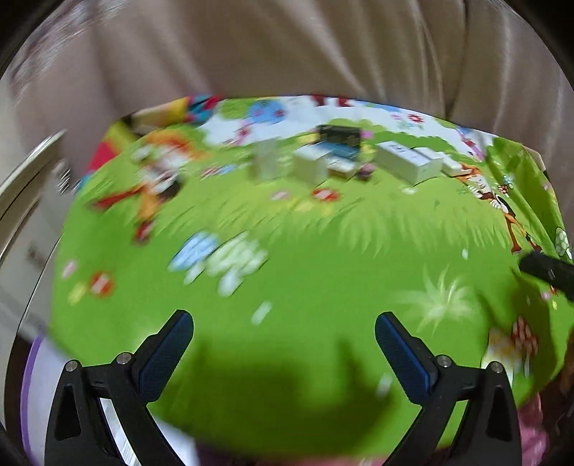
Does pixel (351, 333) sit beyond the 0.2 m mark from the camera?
no
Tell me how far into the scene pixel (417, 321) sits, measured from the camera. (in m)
Approximately 0.154 m.
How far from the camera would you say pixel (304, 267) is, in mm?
Maybe 202 mm.
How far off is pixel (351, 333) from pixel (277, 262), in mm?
Close to 94 mm.
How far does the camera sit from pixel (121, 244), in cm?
Depth: 21.7 cm.
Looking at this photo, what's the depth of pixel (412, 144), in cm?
The camera is 39.2 cm from pixel (412, 144).
